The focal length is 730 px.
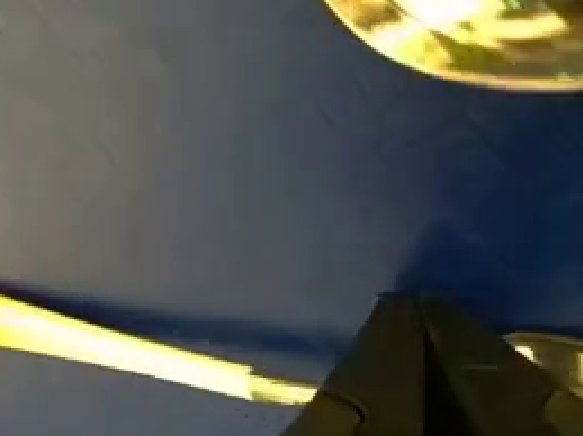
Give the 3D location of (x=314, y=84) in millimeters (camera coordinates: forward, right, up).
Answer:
(92, 3, 17)

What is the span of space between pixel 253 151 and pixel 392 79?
23 mm

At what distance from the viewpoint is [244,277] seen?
11.2cm

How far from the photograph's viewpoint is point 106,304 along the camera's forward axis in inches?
4.93

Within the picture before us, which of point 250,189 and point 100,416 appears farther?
point 100,416

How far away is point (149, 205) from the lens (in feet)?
0.365

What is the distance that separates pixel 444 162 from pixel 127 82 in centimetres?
4.5

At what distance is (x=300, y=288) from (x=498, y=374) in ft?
0.125

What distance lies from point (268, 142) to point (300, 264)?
0.019 metres

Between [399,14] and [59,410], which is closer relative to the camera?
[399,14]

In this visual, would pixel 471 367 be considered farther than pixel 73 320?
No

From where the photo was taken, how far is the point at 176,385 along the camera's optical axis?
0.426ft

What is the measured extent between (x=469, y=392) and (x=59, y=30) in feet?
0.240

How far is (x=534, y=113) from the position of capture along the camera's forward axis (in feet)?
0.279

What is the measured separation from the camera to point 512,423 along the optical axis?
0.222 ft

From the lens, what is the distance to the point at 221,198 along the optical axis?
0.347 feet

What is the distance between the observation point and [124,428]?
14.1 cm

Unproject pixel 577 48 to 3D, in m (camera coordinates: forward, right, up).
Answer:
(0.078, 0.032, 0.019)

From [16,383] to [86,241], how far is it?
4.4 cm

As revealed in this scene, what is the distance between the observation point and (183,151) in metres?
0.104

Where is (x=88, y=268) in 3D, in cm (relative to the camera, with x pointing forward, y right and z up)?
(12.2, -3.3, -0.8)
